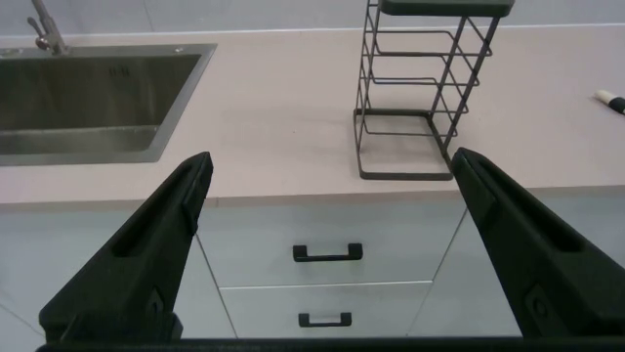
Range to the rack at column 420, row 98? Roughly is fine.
approx. 542mm

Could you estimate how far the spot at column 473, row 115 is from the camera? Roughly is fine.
approx. 500mm

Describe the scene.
A pale countertop has a metal sink on the left, a dark wire rack towards the right, and a marker-like object at the right edge. Below it are light-coloured drawers with black handles. Two dark gripper fingers reach in from the bottom of the view.

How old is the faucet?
Can't tell from the photo.

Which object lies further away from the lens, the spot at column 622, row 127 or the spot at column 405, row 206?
the spot at column 622, row 127

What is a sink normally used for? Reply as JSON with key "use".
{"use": "washing dishes, food or hands"}

